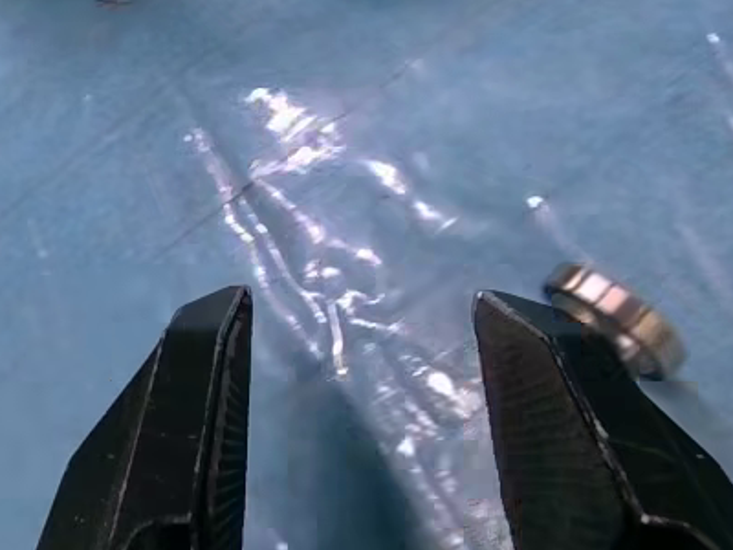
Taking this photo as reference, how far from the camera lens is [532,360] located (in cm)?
8.5

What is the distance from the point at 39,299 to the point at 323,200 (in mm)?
65

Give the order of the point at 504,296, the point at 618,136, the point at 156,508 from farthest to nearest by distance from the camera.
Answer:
1. the point at 618,136
2. the point at 504,296
3. the point at 156,508

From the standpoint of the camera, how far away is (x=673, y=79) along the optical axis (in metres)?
0.127

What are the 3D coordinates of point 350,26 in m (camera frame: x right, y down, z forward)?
(-0.003, -0.052, 0.151)

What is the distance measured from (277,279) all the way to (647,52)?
0.251ft

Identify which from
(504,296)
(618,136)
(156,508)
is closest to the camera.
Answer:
(156,508)

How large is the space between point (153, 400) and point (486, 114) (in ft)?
0.288

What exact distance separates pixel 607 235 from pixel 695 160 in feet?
0.061

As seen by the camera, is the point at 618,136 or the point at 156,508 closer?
the point at 156,508

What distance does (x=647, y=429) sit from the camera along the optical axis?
0.072 m

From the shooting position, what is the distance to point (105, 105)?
0.535ft

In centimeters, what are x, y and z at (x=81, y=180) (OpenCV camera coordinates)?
(-6.4, -2.1, 15.6)

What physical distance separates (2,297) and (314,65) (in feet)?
0.277

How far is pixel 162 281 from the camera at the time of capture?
140 mm

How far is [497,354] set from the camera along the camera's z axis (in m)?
0.097

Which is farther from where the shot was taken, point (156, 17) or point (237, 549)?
point (156, 17)

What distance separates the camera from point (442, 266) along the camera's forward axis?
0.126 metres

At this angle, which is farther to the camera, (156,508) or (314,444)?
(314,444)

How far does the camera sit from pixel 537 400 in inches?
3.25

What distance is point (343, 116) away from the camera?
0.469 ft

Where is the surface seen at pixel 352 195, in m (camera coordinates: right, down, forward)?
(-0.003, -0.015, 0.135)

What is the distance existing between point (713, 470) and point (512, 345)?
27 millimetres
